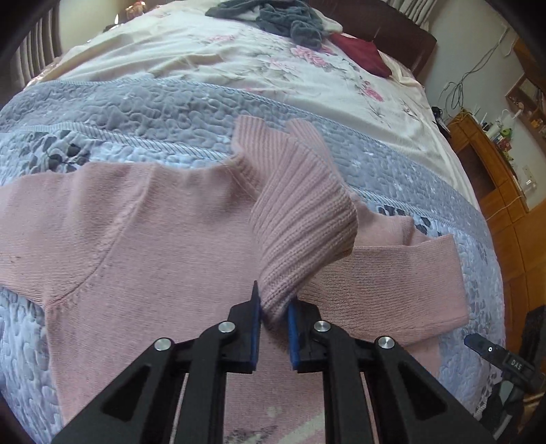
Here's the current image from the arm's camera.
Q1. So how far is the pink sweater seen at (143, 239) from the grey quilted bedspread seen at (119, 109)? In centimeters, please. A rough figure will do.
A1. 21cm

Q2. What is the distance between the camera and the floral sheet seen at (238, 68)? In centimeters, please. A rough figure will do.
A2. 36cm

Q3. Quick one: depth of the grey quilted bedspread seen at (119, 109)? In centimeters, please. A rough figure will do.
A3. 20cm

Q4. How far away does point (339, 162) sit from the point where this was shot? In centimeters, please. A rough figure will do.
A4. 32cm

Q5. Can you tell how far the folded sleeve seen at (385, 287) is from the camera? In centimeters, please. A rough figure will do.
A5. 18cm

Q6. What margin of depth does point (327, 79) have over the pink sweater seen at (143, 239)? In centimeters, please. A rough figure will do.
A6. 30cm

